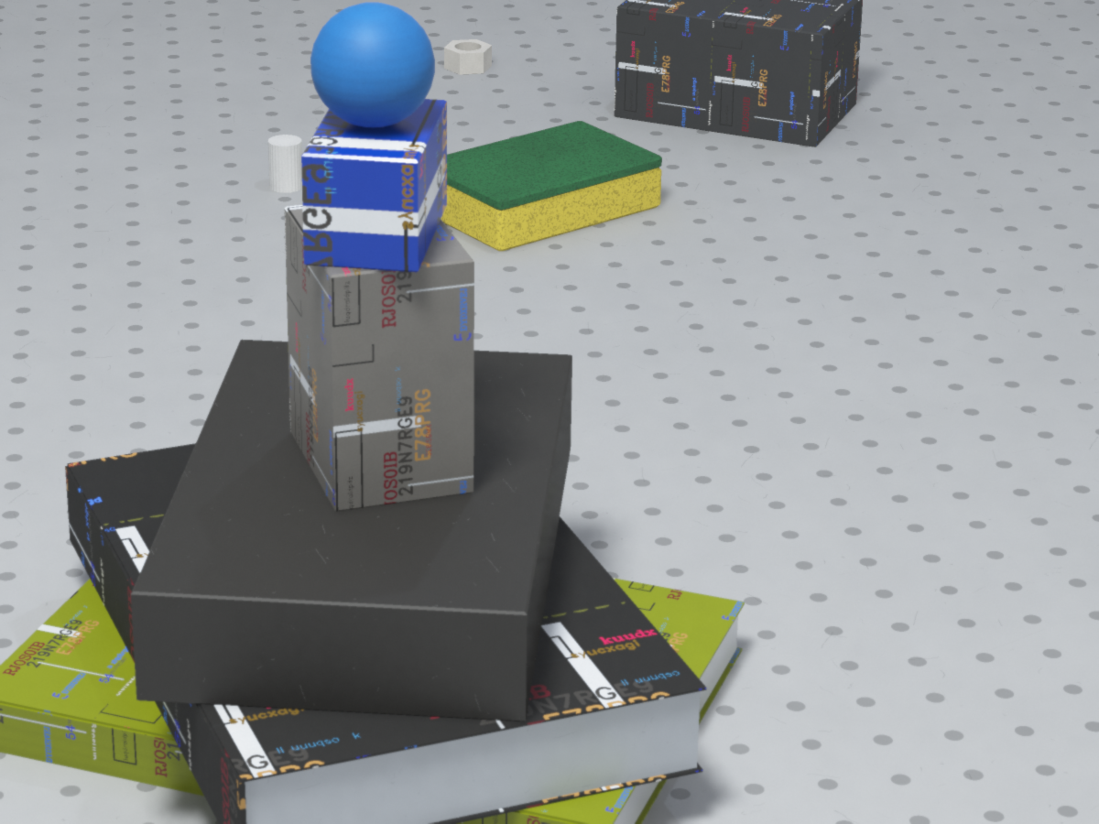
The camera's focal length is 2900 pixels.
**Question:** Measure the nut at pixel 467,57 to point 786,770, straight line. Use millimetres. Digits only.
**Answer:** 786

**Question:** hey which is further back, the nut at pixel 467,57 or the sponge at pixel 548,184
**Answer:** nut

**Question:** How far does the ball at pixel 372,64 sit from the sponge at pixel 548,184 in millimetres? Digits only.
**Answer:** 544

